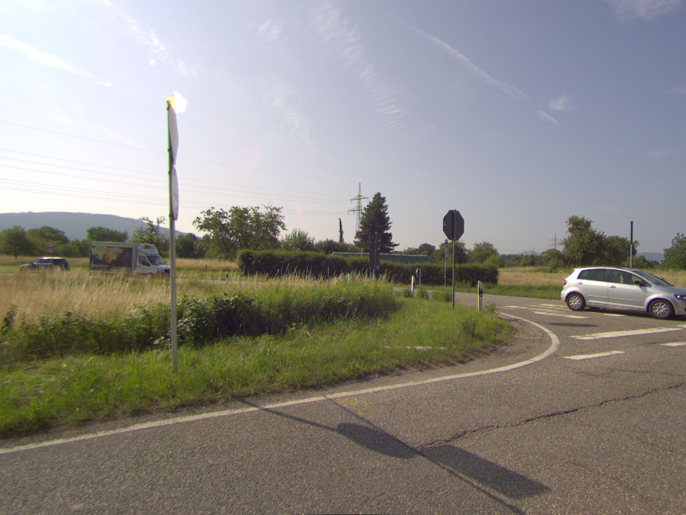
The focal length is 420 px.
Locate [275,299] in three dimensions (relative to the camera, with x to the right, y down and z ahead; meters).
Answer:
(-1.30, 0.79, 8.21)

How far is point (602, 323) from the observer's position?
11.1m

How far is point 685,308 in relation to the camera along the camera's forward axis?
1266cm

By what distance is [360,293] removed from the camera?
9.93 m

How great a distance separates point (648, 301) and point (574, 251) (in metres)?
52.3

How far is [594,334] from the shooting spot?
9.39 meters

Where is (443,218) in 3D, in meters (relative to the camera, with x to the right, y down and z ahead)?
(3.09, -1.15, 12.91)

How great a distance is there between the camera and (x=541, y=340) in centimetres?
868

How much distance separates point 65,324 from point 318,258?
30.7 meters

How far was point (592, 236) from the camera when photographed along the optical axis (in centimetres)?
5858

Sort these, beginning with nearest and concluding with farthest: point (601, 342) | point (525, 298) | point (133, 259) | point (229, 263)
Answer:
point (601, 342)
point (525, 298)
point (133, 259)
point (229, 263)

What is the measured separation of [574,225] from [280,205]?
161 feet

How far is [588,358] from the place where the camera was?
679 cm

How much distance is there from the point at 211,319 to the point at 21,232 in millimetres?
87851

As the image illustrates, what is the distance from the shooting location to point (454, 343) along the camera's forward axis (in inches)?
277

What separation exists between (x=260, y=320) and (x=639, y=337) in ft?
26.1

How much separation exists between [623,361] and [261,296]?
6.28 metres

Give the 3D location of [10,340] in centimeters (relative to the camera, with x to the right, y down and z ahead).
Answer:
(-470, 113, 605)

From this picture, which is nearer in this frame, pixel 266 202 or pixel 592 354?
pixel 592 354

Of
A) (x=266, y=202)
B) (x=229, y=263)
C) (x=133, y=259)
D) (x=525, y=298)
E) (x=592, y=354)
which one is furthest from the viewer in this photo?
(x=266, y=202)

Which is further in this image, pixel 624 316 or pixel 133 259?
pixel 133 259

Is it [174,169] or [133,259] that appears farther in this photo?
[133,259]

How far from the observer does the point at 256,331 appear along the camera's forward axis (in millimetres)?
7744
